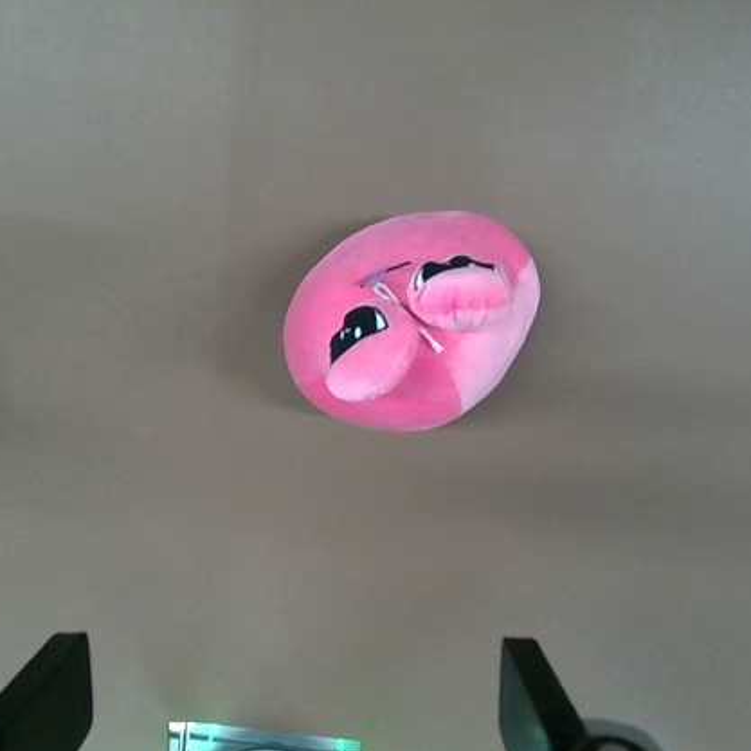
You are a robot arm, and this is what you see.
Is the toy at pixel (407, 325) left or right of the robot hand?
Right, that's it.
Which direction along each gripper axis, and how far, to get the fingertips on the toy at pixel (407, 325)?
Move the gripper 45 millimeters to the right, 75 millimeters up and 232 millimeters forward.
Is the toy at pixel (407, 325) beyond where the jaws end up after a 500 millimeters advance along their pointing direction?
No
